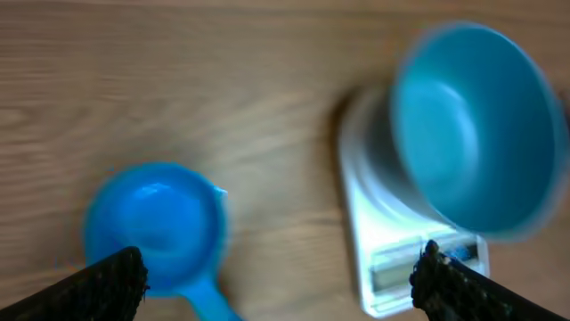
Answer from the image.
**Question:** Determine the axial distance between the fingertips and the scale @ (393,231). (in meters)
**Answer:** The scale @ (393,231): 0.147 m.

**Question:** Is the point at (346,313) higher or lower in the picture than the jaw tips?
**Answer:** In the picture, the point at (346,313) appears lower than the jaw tips.

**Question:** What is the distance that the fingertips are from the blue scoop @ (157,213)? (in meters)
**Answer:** The fingertips are 0.166 m from the blue scoop @ (157,213).

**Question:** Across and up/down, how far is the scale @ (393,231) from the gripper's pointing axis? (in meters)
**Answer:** The alignment correction needed for the scale @ (393,231) in the tool frame is 0.103 m right and 0.108 m down.

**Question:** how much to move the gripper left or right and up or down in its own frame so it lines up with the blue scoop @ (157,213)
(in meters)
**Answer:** To line the gripper up with the blue scoop @ (157,213) in its own frame, it should move 0.101 m left and 0.065 m down.

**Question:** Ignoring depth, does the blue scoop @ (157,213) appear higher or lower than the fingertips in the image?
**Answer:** In the image, the blue scoop @ (157,213) appears higher than the fingertips.

